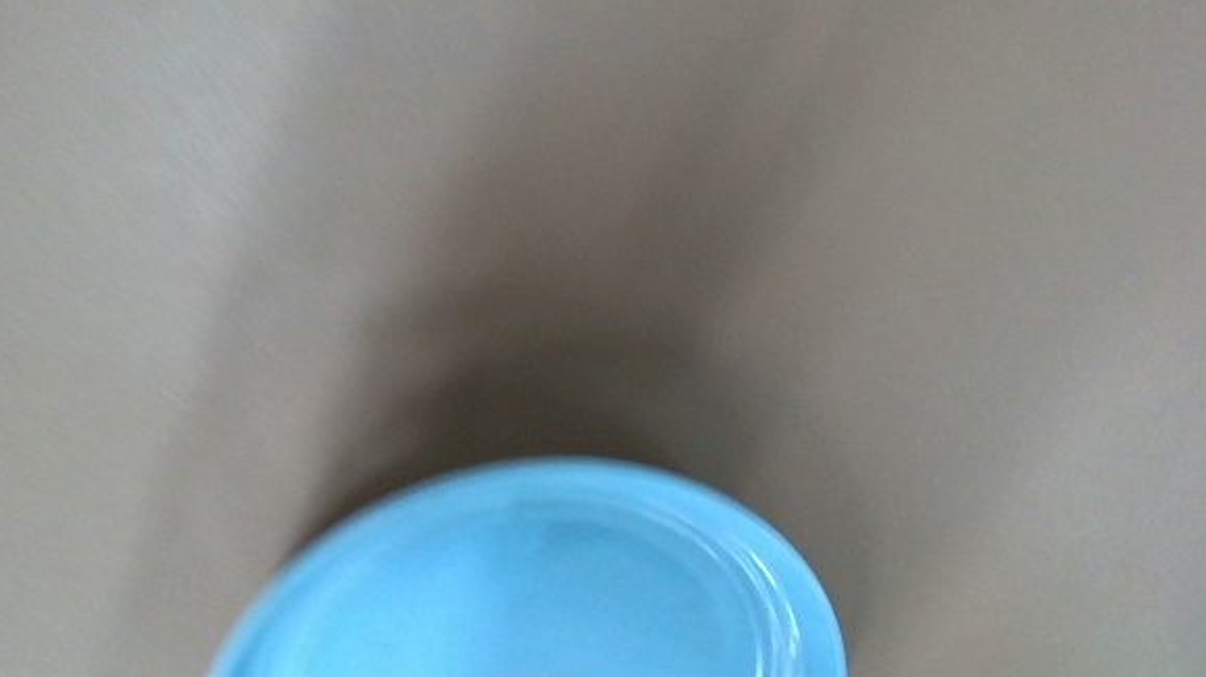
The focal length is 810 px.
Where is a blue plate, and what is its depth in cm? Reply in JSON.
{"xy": [615, 578], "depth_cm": 24.5}
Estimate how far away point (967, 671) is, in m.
0.30
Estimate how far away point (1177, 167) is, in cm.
24.2
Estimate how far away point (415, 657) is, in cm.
24.4
